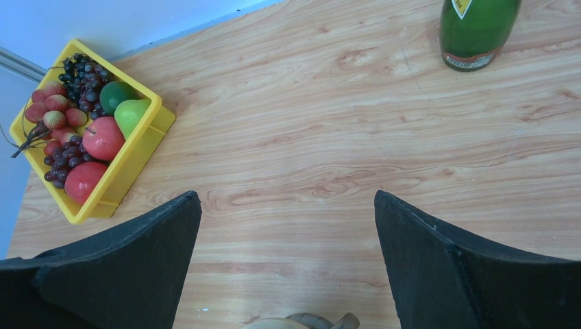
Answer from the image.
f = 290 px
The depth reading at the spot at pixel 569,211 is 277mm.
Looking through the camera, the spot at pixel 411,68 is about 381mm away.
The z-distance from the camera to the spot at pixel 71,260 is 64mm.
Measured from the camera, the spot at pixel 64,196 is 499mm away.
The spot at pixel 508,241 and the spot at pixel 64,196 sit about 638mm from each other.
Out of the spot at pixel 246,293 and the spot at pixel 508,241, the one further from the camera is the spot at pixel 246,293.
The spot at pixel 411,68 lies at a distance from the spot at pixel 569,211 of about 225mm.
